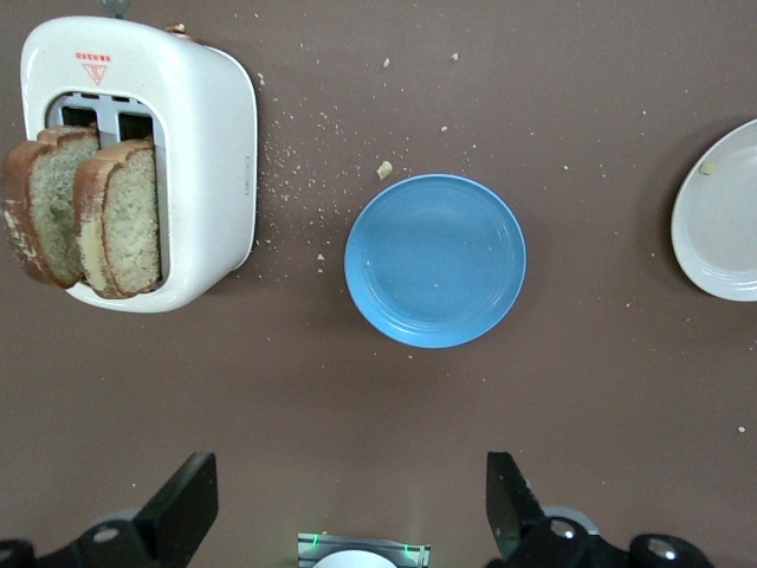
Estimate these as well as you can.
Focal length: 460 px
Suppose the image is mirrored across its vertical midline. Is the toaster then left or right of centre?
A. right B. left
A.
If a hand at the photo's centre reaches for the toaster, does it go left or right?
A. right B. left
B.
